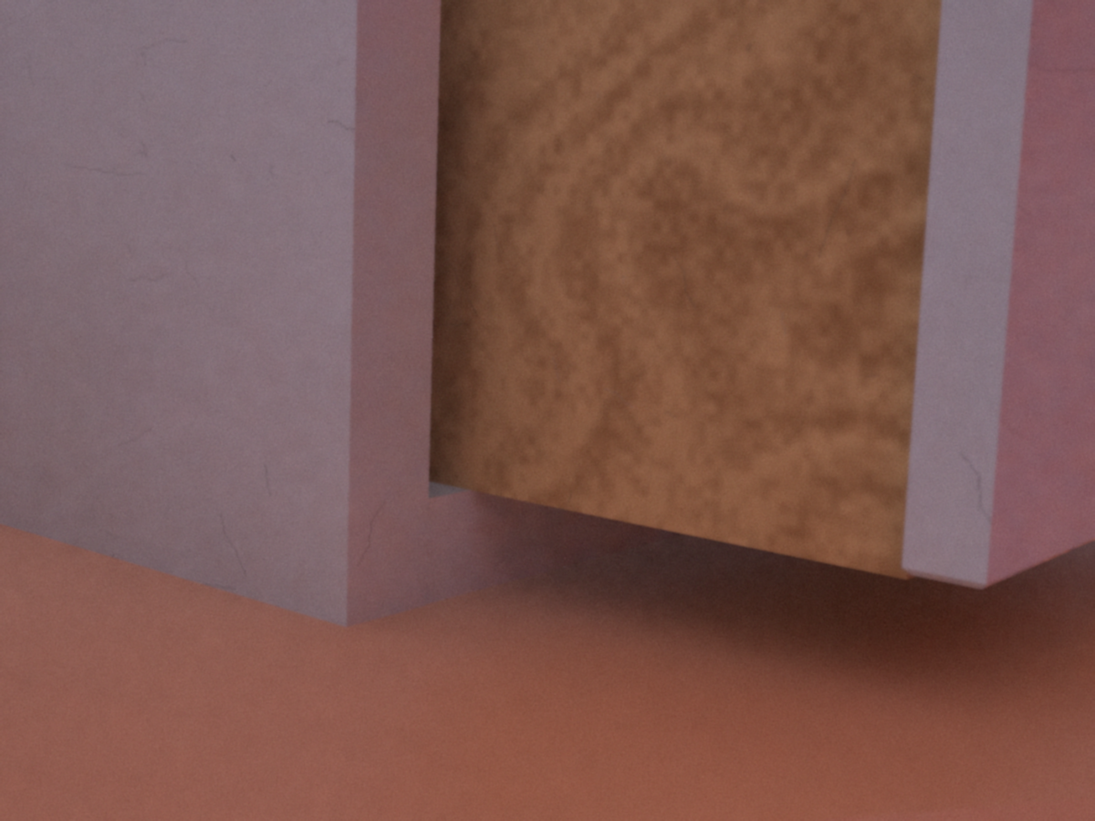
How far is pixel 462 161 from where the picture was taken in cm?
25.5

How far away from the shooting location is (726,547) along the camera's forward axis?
0.993ft

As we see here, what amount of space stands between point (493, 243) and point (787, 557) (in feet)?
0.293

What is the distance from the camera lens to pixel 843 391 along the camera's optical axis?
0.704 ft

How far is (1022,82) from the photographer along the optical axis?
193 mm

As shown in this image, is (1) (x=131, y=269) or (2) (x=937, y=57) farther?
(1) (x=131, y=269)

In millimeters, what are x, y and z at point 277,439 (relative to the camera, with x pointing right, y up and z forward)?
(-43, -5, 247)

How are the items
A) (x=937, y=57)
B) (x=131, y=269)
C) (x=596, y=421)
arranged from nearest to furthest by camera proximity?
(x=937, y=57) → (x=596, y=421) → (x=131, y=269)

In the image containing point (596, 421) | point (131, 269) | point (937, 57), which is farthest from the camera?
point (131, 269)

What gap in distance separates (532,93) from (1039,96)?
0.081m

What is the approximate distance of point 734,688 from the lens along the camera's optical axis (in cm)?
21.8

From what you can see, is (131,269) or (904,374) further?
(131,269)

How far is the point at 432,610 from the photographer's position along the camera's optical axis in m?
0.252

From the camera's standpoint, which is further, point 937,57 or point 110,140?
point 110,140

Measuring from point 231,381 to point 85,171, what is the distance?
52mm

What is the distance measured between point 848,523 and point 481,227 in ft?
0.260

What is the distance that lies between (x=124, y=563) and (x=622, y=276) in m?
0.106

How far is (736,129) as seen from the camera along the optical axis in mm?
221

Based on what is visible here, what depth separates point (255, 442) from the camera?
0.822 feet

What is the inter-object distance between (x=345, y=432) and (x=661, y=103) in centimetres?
6.9

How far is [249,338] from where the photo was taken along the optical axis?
24.9cm

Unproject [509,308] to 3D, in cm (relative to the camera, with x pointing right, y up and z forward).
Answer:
(-0.6, 1.6, 25.2)

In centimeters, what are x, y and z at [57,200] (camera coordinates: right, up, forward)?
(-8.8, 3.8, 27.9)
